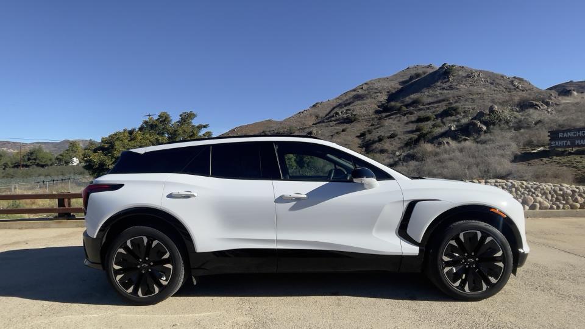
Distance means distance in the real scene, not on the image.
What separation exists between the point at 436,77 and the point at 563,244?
2505 inches

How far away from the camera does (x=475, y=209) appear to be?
12.0 ft

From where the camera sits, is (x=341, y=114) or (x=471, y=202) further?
(x=341, y=114)

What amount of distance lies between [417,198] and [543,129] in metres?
22.5

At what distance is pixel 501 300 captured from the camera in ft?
12.0

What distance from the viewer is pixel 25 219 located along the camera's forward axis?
850 centimetres

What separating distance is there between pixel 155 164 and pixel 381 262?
2582 mm

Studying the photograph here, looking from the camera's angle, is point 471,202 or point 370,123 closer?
point 471,202

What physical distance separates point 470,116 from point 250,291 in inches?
1378

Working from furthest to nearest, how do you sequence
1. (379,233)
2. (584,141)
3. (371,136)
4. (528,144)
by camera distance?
(371,136) → (528,144) → (584,141) → (379,233)

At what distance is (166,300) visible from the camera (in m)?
3.79

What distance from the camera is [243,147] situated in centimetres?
396

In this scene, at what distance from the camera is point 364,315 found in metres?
3.35

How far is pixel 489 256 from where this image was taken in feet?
11.8

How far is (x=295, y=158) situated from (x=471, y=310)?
2.28 m

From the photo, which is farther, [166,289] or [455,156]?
[455,156]

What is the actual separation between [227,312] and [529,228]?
6.56 m

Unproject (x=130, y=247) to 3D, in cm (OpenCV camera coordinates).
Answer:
(-163, 83, 363)

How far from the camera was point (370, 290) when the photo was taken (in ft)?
13.1

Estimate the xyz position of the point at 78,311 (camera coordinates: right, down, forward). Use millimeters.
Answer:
(-2111, 1445, 3562)

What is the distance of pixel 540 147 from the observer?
18.8 metres

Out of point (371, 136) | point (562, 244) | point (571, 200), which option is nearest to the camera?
point (562, 244)

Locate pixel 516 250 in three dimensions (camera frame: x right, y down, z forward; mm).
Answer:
(2293, 877, 3701)
